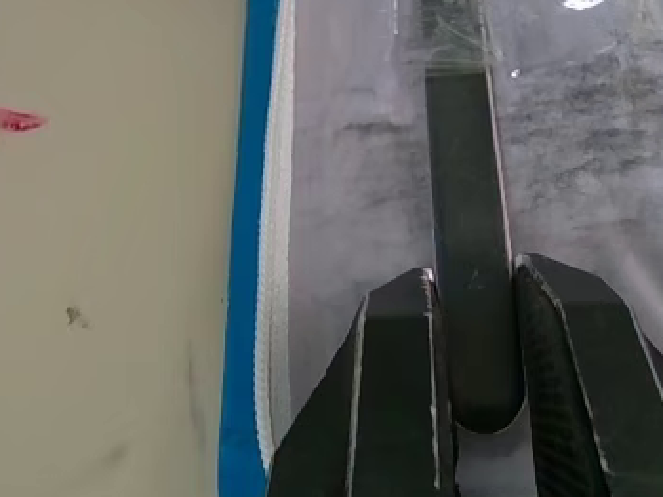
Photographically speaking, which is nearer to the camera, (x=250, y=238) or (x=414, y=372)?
(x=414, y=372)

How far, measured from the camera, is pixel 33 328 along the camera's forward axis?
0.12 meters

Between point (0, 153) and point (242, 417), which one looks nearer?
point (242, 417)

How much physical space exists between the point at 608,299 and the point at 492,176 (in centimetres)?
3.1

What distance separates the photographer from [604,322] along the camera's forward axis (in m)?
0.08

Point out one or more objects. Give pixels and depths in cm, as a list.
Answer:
- scalpel handle (458, 208): 10.6 cm

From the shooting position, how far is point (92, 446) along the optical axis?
0.12 m

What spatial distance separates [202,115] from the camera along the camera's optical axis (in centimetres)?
12.9

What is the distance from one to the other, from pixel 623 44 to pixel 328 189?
0.05m

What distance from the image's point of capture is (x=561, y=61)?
0.378ft

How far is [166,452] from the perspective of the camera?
115 millimetres

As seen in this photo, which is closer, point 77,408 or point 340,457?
point 340,457

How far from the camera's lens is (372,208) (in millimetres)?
113

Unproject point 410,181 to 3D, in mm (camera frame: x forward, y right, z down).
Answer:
(114, 12, -10)

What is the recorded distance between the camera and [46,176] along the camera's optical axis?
0.428 ft

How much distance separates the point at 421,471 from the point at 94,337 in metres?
0.07

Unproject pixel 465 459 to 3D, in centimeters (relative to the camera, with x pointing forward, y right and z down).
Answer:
(9.7, 1.8, 2.8)
